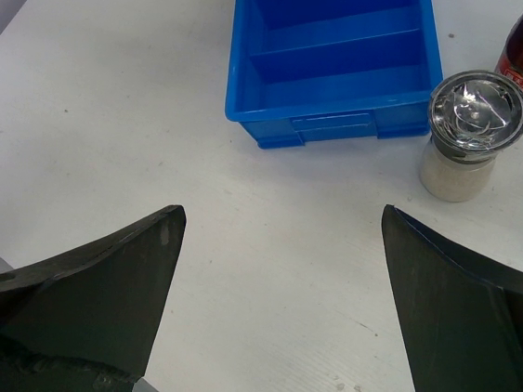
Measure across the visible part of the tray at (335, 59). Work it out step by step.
Physical size ≈ 20.0 cm
Opposite edges: (231, 47), (438, 47)
Size in pixels = 438 - 231 = 207 px
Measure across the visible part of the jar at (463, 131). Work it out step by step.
Physical size ≈ 5.4 cm
Opposite edges: (429, 106), (496, 155)
Size in pixels = √((496 - 429)² + (155 - 106)²) = 83 px
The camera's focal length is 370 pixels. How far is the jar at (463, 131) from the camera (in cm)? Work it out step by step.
Depth = focal length · physical size / size in pixels = 370 · 5.4 / 83 = 24.1 cm
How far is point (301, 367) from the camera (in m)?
0.34
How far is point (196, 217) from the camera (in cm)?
41.6
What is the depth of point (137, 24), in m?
0.55
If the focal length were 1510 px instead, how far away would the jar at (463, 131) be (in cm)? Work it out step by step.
Depth = focal length · physical size / size in pixels = 1510 · 5.4 / 83 = 98.2 cm
